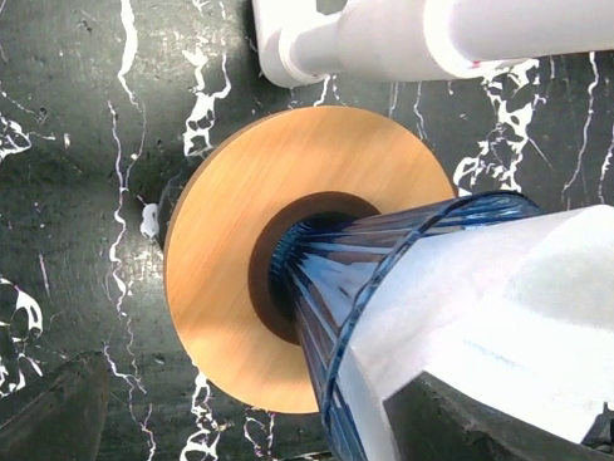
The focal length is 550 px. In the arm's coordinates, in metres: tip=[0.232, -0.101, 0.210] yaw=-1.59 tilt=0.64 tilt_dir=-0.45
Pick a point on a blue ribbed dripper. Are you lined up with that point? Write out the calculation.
Blue ribbed dripper: pixel (333, 259)
Where the gripper would land if it went straight down: (203, 305)
Offset right in the image ≈ 0.034 m
Offset up in the image ≈ 0.023 m
Image right, in the arm's axes = (cos(yaw), sin(yaw)) = (cos(-1.59), sin(-1.59)) = (-0.019, -1.000)
Image up, in the arm's axes = (-sin(yaw), cos(yaw)) = (1.000, -0.019)
Move = offset right · image right + offset up · image up = 0.034 · (-0.019, -1.000) + 0.023 · (1.000, -0.019) = (0.022, -0.034) m
Target = tip + move = (0.232, -0.101) + (0.022, -0.034) = (0.254, -0.135) m
Length of the move = √(0.022² + (-0.034)²) = 0.040 m
Lined up (within 0.02 m)? 0.040 ≥ 0.02, so no
